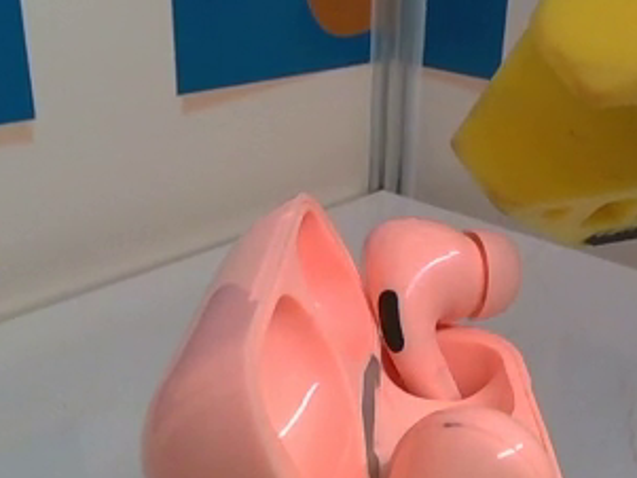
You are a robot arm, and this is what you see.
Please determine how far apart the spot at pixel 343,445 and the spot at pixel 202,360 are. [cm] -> 1.5
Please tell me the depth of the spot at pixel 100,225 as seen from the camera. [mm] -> 711
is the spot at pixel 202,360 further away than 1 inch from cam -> yes
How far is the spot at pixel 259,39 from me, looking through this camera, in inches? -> 30.8
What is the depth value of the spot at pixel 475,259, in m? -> 0.108
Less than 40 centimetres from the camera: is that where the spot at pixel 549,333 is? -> no
